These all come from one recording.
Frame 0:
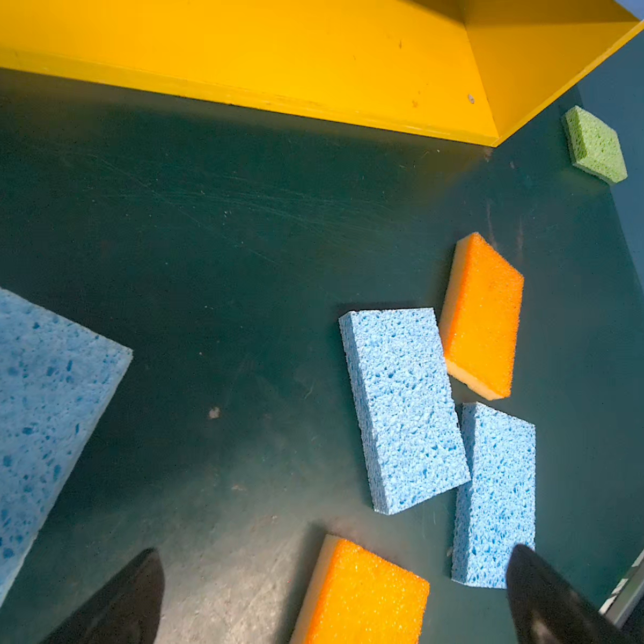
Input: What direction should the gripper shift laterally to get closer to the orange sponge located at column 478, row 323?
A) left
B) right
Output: B
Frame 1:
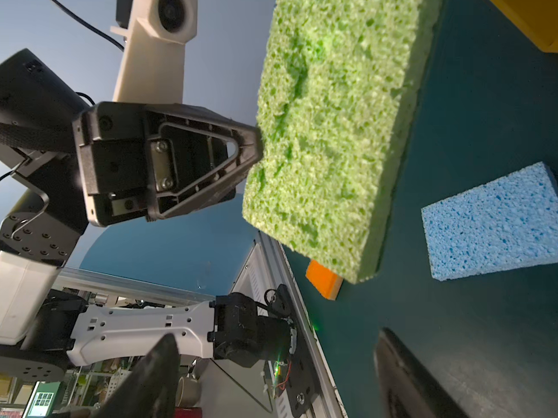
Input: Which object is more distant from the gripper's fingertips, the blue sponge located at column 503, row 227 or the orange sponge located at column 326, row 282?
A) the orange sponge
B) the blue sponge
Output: A
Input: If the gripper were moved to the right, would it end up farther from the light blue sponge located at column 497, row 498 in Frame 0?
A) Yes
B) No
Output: B
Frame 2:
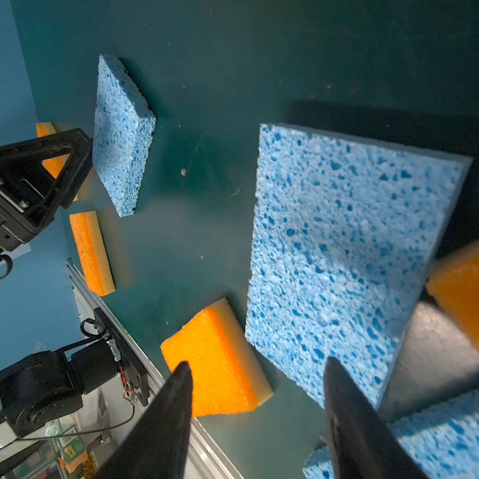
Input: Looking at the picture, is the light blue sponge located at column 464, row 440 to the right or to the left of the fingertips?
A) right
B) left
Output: A
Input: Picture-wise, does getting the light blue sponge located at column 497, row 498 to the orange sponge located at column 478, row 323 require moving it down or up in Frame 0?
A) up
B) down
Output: A
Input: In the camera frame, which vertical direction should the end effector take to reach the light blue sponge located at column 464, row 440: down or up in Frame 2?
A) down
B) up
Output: A
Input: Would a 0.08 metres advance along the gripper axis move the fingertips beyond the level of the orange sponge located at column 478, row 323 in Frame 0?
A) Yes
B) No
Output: B
